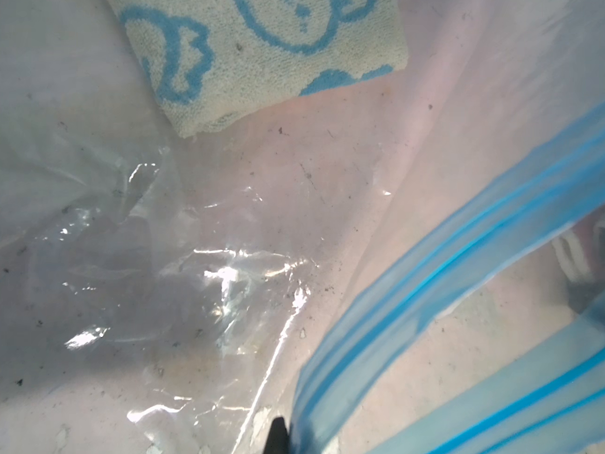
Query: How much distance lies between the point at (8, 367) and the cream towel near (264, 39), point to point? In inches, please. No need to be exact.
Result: 7 in
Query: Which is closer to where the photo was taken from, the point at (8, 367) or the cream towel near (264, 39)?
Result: The point at (8, 367)
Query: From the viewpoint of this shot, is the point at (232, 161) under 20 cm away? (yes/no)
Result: Yes
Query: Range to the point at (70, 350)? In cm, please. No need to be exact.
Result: 13 cm
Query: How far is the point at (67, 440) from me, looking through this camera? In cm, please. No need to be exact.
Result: 12 cm
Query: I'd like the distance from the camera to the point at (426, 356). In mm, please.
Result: 187 mm
